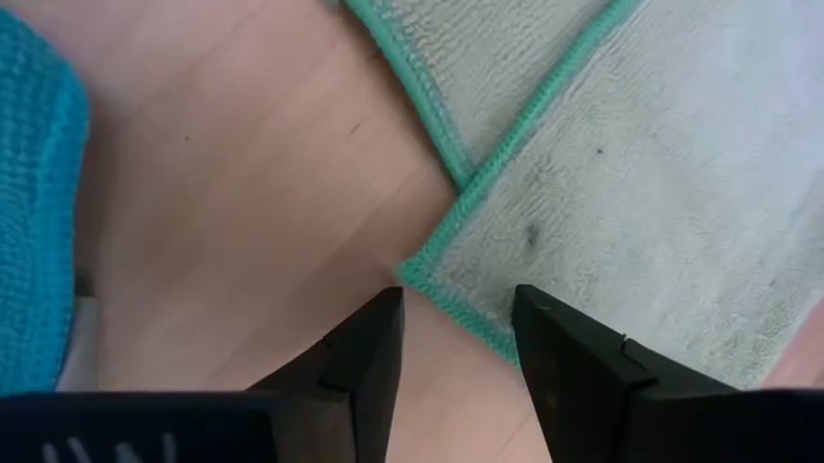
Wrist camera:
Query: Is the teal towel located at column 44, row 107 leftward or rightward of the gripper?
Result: Left
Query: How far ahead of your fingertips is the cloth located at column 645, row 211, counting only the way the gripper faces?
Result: About 4.0 cm
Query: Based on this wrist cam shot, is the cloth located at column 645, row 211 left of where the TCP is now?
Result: No
